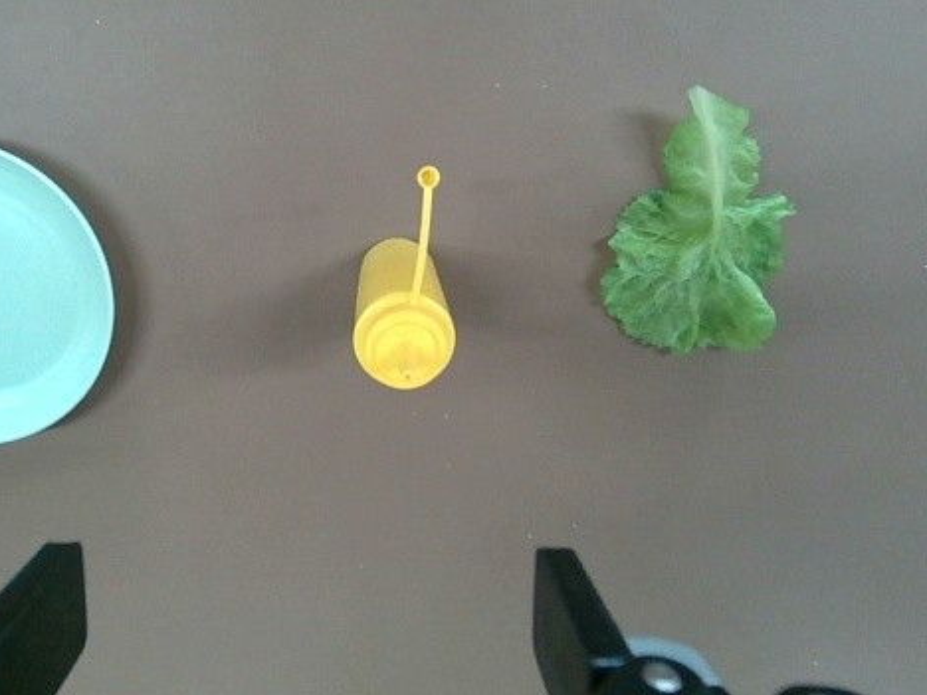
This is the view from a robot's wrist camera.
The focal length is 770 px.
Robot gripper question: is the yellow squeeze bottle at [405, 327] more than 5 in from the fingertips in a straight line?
Yep
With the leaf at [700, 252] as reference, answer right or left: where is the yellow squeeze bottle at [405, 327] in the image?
Left
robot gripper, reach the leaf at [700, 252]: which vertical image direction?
Up
